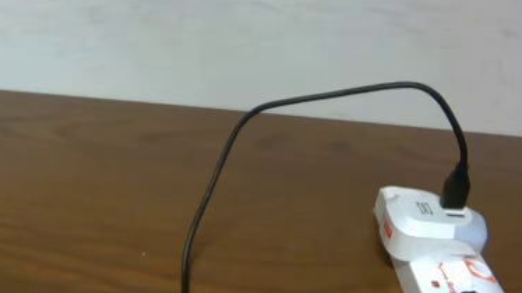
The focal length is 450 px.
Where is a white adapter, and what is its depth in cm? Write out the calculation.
Location: (431, 235)
Edge pixels: (396, 269), (486, 235)
Size in the image = √((486 − 396)² + (269 − 235)²) = 96 px
Physical size ≈ 6.6 cm
Distance from the camera = focal length × physical size / size in the image = 450 × 6.6 / 96 = 30.9 cm
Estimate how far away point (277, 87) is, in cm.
59.7
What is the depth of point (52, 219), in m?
0.391
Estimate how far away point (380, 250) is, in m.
0.375
